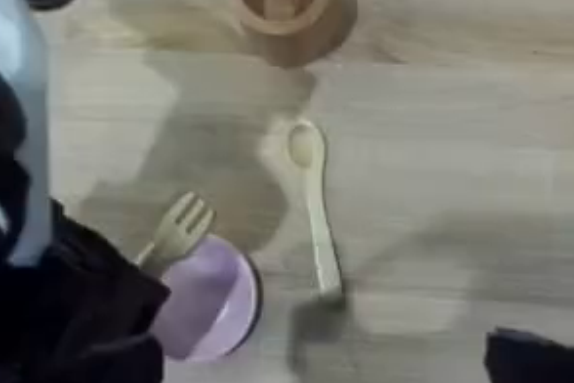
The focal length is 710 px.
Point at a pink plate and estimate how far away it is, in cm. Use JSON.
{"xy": [207, 315], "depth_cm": 43.4}
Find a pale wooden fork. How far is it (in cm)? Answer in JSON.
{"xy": [186, 221], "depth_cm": 42.9}
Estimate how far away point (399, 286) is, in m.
0.430
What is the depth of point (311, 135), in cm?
42.9
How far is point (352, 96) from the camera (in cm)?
42.7
